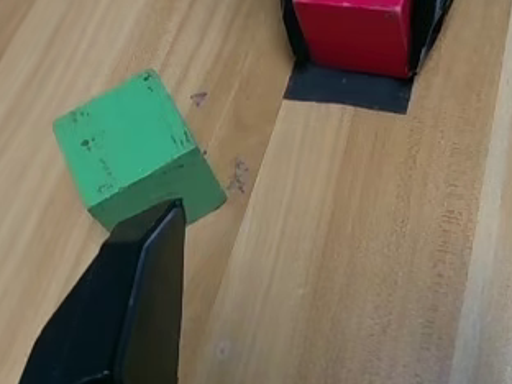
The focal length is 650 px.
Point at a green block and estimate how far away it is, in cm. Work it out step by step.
Position in the image: (133, 156)
Edge pixels: (81, 194), (191, 133)
Apparent size = sqrt((191 - 81)**2 + (194 - 133)**2) = 126 px
Actual size ~ 4.2 cm
Distance from the camera = focal length * actual size / apparent size = 650 * 4.2 / 126 = 21.7 cm
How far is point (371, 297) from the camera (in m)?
0.223
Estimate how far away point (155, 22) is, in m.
0.300
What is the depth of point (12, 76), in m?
0.300
